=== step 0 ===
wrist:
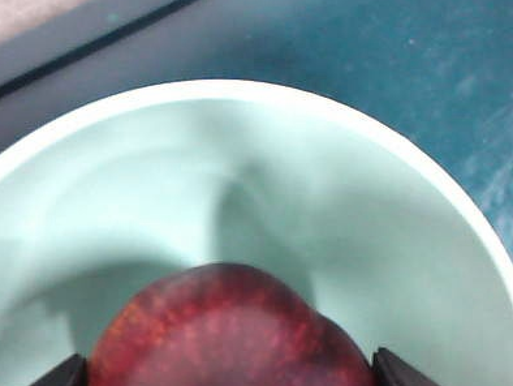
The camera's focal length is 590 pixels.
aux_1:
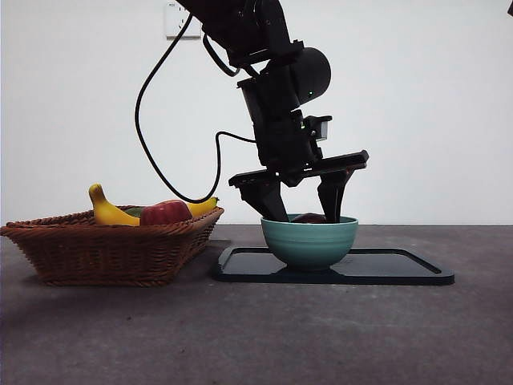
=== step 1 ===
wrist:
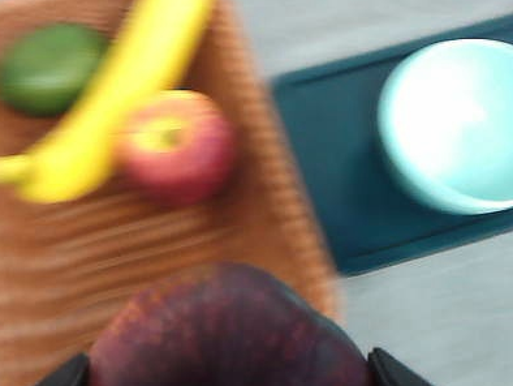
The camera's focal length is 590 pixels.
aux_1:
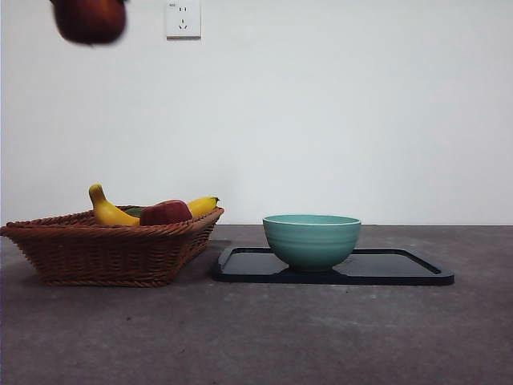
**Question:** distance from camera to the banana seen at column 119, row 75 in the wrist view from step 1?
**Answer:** approximately 0.381 meters

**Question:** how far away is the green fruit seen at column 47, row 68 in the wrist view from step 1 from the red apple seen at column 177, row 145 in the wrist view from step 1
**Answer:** approximately 0.110 meters

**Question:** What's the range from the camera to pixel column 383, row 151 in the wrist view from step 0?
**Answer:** approximately 0.114 meters

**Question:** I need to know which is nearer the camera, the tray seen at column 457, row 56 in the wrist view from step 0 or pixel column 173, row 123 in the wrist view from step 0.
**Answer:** pixel column 173, row 123 in the wrist view from step 0

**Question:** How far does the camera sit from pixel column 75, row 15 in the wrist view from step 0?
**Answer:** approximately 0.157 meters

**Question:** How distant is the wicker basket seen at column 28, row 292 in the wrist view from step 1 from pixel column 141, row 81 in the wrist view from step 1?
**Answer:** approximately 0.150 meters

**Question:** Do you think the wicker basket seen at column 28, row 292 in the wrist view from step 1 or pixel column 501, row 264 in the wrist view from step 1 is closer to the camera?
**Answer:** the wicker basket seen at column 28, row 292 in the wrist view from step 1

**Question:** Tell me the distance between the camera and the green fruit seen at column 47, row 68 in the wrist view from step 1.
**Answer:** approximately 0.386 meters

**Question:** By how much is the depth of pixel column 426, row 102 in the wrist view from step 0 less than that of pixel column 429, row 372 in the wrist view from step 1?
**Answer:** 0.208 meters

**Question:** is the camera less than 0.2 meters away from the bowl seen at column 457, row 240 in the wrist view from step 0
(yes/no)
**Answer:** yes

